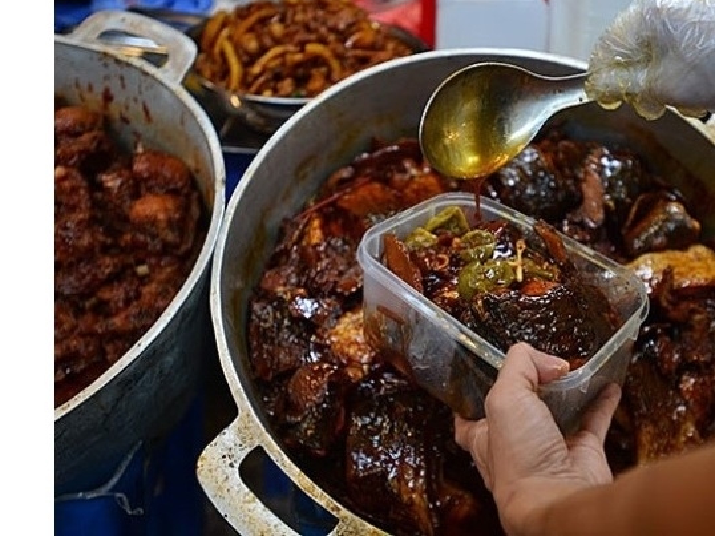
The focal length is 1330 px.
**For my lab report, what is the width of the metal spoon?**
68 mm

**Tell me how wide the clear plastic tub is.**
128 mm

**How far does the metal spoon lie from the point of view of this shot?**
892 mm

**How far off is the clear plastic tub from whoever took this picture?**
777 mm

